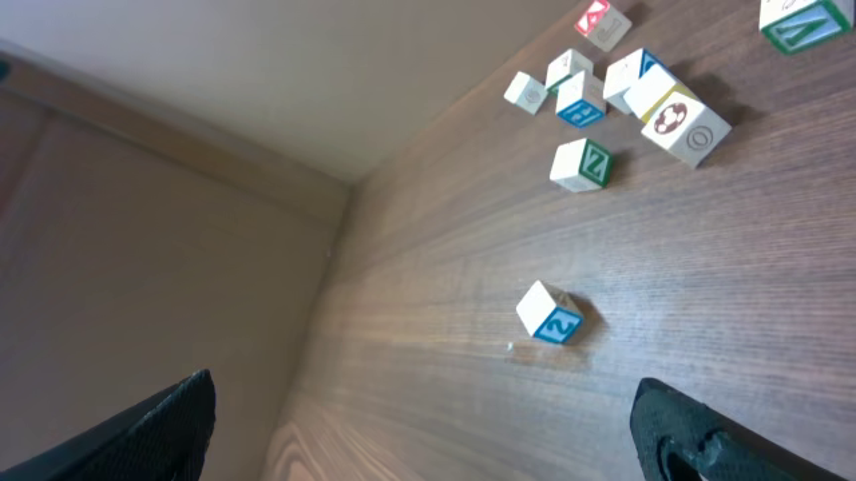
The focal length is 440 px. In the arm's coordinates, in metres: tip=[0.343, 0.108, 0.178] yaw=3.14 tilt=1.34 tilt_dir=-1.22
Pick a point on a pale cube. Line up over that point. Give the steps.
Pale cube: pixel (685, 128)
Going straight down, the gripper lands: below the picture
Gap right in the picture ≈ 0.041 m
Gap up in the picture ≈ 0.181 m
Picture right, in the arm's axes = (cos(yaw), sin(yaw)) = (cos(3.14), sin(3.14)) = (-1.000, 0.002)
Picture up, in the arm's axes = (-sin(yaw), cos(yaw)) = (-0.002, -1.000)
Move = gap right × picture right + gap up × picture up = 0.041 × (-1.000, 0.002) + 0.181 × (-0.002, -1.000) = (-0.041, -0.181) m
Goal = tip + move = (0.343, 0.108) + (-0.041, -0.181) = (0.302, -0.073) m
Distance to move = √((-0.041)² + (-0.181)²) = 0.186 m
Lined up already (within 0.02 m)? 0.186 ≥ 0.02, so no
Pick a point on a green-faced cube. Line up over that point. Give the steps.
Green-faced cube: pixel (800, 22)
Going straight down, the gripper lands: below the picture
Gap right in the picture ≈ 0.109 m
Gap up in the picture ≈ 0.202 m
Picture right, in the arm's axes = (cos(yaw), sin(yaw)) = (cos(3.14), sin(3.14)) = (-1.000, 0.002)
Picture up, in the arm's axes = (-sin(yaw), cos(yaw)) = (-0.002, -1.000)
Move = gap right × picture right + gap up × picture up = 0.109 × (-1.000, 0.002) + 0.202 × (-0.002, -1.000) = (-0.109, -0.202) m
Goal = tip + move = (0.343, 0.108) + (-0.109, -0.202) = (0.234, -0.094) m
Distance to move = √((-0.109)² + (-0.202)²) = 0.230 m
Lined up already (within 0.02 m)? 0.230 ≥ 0.02, so no
